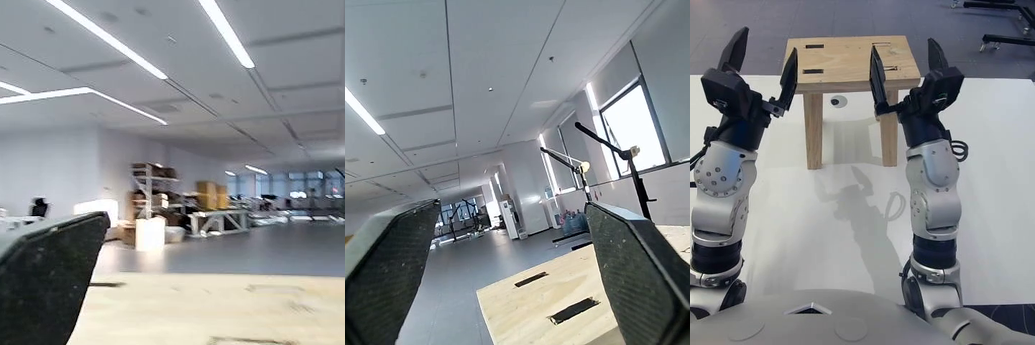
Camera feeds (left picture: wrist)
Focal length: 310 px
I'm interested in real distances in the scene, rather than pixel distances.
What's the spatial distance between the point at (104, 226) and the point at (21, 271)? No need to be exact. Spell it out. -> three centimetres
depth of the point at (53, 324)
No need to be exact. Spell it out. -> seven centimetres
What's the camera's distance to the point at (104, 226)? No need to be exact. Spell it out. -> ten centimetres
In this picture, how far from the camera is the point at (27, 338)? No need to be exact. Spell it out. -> seven centimetres
